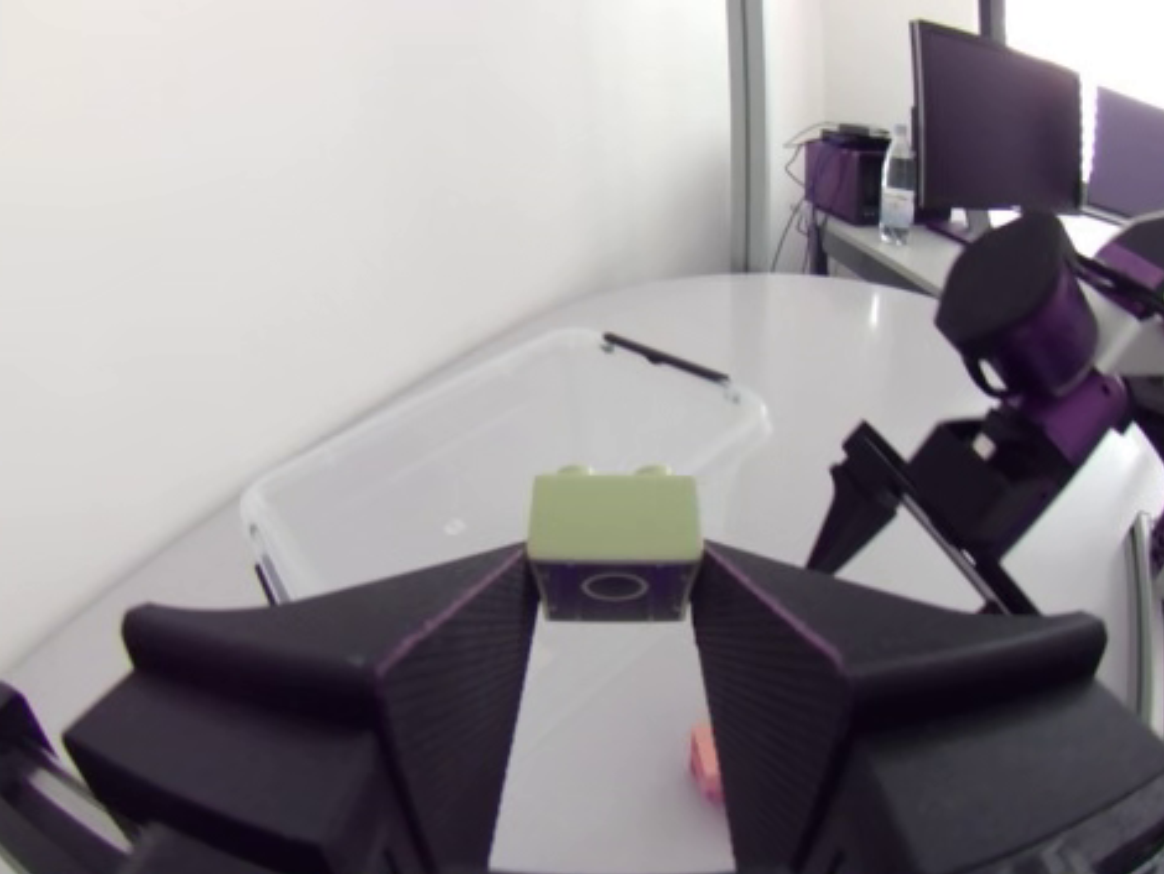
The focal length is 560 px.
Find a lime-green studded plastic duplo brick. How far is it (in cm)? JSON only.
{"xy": [615, 526], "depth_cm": 9.3}
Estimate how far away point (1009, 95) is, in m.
0.98
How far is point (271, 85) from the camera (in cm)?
46.3
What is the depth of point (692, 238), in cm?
128.8
